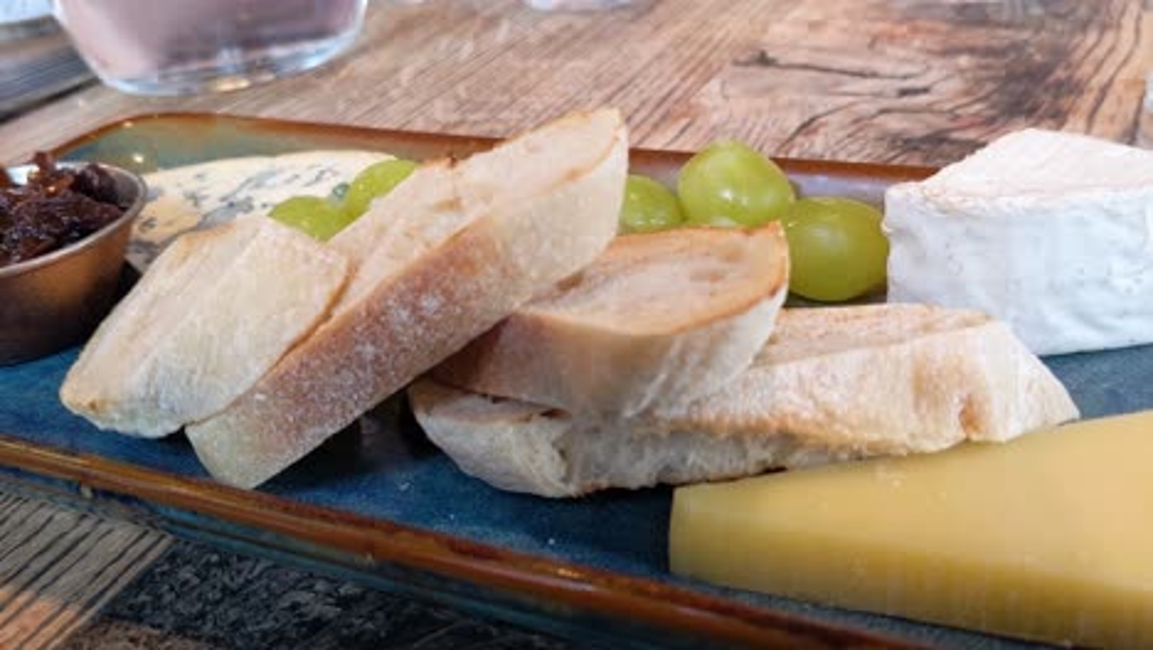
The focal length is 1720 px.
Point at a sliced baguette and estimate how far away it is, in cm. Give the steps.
Location: (774, 405)
Edge pixels: (449, 454), (1045, 370)
Span in the image = √((1045 − 449)² + (454 − 370)²) = 602 px
Physical span ≈ 10.2 cm
Depth = focal length × physical span / span in the image = 1720 × 10.2 / 602 = 29.1 cm
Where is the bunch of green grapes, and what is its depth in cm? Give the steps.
Location: (762, 198)
Edge pixels: (631, 176), (885, 262)
Span in the image = √((885 − 631)² + (262 − 176)²) = 268 px
Physical span ≈ 5.5 cm
Depth = focal length × physical span / span in the image = 1720 × 5.5 / 268 = 35.3 cm
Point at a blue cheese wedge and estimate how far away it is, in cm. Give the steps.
Location: (235, 193)
Edge pixels: (136, 222), (390, 156)
Span in the image = √((390 − 136)² + (222 − 156)²) = 262 px
Physical span ≈ 6.4 cm
Depth = focal length × physical span / span in the image = 1720 × 6.4 / 262 = 42.0 cm
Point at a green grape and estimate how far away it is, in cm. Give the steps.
Location: (732, 188)
Edge pixels: (678, 183), (792, 193)
Span in the image = √((792 − 678)² + (193 − 183)²) = 114 px
Physical span ≈ 2.3 cm
Depth = focal length × physical span / span in the image = 1720 × 2.3 / 114 = 34.7 cm
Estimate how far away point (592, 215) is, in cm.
30.5
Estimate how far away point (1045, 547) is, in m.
0.271
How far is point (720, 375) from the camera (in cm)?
28.8
